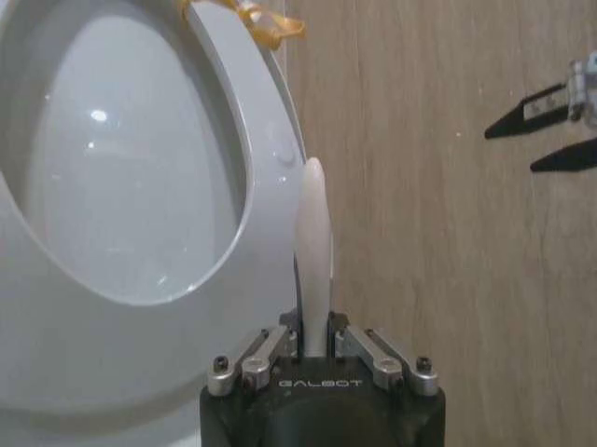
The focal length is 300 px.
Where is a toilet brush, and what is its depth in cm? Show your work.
Position in the image: (314, 252)
Endpoints: (296, 257), (331, 257)
Size in pixels = 331 - 296 = 35 px
Actual size ~ 2.0 cm
Depth = focal length * actual size / size in pixels = 300 * 2.0 / 35 = 17.1 cm
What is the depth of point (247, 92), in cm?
36.9
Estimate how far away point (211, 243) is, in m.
0.347
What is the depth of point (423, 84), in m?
0.598
